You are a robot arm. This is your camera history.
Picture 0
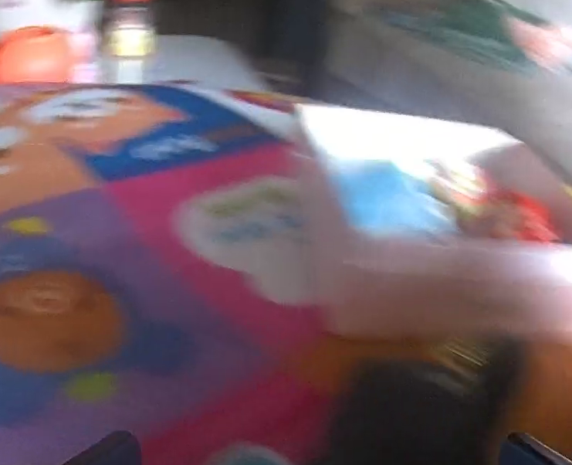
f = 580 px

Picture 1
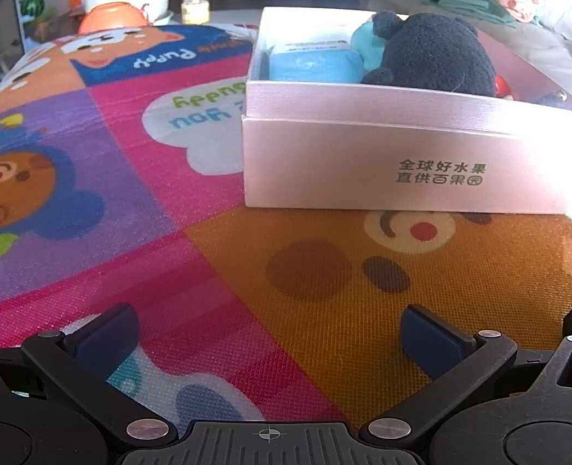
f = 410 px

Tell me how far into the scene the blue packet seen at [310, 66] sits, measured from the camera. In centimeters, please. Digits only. 22.7
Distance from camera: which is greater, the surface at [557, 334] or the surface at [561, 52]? surface at [561, 52]
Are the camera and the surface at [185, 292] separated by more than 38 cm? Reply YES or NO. NO
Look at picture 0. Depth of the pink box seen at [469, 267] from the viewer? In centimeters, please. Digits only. 30.5
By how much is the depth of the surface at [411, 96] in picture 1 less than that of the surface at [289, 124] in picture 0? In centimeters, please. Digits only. 39.1
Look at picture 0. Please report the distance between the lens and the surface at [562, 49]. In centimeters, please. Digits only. 160.1
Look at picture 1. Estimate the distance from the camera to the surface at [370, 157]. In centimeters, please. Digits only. 18.7
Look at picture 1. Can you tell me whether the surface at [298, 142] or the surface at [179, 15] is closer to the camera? surface at [298, 142]
